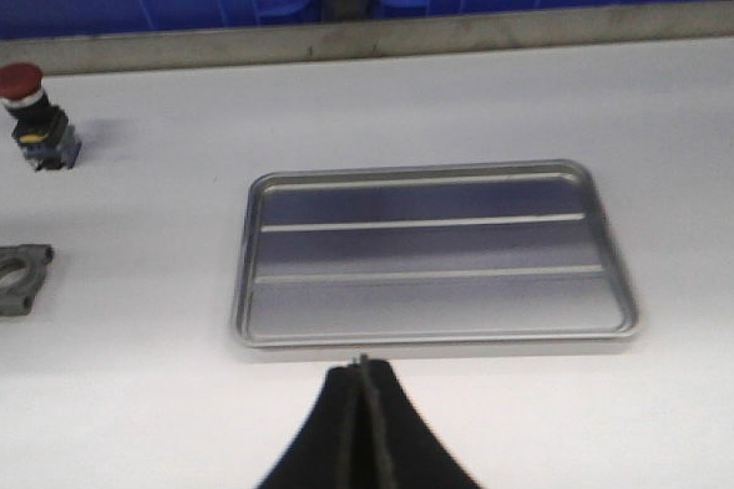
Need the left-right offset of the red push-button at column 29, row 112 wrt the fingertips. Answer in centimetres. Answer: 22.3 centimeters to the left, more or less.
State the lateral offset of the whole tray at column 434, row 258 with respect to the gripper tips. Answer in centimetres. Answer: It's 5.1 centimeters to the right.
If I want the jaws centered on the red push-button at column 29, row 112 vertically in the wrist view, how far up or down do I go? Answer in centimetres. Answer: A correction of 0.6 centimeters up.
